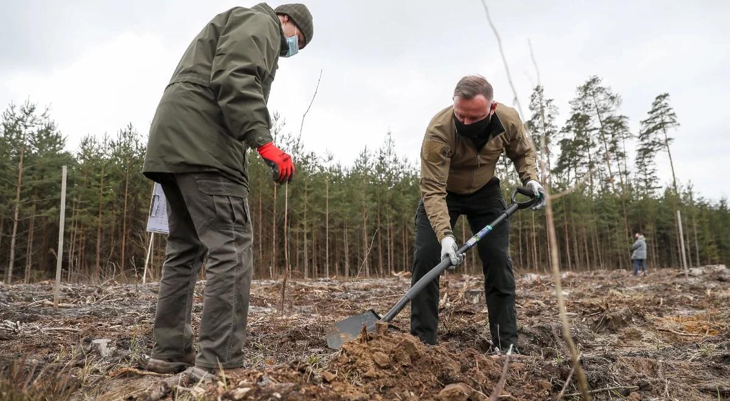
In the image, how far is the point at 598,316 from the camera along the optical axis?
15.6 ft

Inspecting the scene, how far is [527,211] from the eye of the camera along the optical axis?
2839 cm

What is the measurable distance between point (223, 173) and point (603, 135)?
35.0 m

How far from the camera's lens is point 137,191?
20.8m

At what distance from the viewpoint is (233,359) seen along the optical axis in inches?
85.3

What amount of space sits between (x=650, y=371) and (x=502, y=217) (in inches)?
51.9

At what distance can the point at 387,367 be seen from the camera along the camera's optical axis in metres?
1.93

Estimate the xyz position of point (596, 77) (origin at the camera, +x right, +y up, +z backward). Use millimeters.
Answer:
(16786, 8933, -32188)

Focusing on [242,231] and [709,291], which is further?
[709,291]

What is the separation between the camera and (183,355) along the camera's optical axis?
2.52 m

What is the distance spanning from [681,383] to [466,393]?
149 cm

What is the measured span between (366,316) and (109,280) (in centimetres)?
616

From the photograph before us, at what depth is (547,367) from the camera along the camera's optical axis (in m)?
2.30

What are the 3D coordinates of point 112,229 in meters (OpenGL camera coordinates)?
(-11.57, -1.35, -20.31)

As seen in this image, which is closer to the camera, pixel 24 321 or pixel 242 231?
pixel 242 231

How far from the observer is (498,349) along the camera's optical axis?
10.0ft

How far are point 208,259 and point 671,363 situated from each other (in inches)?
114

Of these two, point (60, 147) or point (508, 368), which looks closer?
point (508, 368)

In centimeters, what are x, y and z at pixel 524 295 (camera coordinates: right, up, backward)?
(289, -173, -806)

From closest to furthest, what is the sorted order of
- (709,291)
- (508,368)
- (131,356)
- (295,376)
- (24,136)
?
1. (295,376)
2. (508,368)
3. (131,356)
4. (709,291)
5. (24,136)

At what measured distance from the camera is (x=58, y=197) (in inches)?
776

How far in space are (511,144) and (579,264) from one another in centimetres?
3378

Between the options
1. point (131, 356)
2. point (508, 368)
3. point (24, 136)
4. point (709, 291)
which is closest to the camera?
point (508, 368)
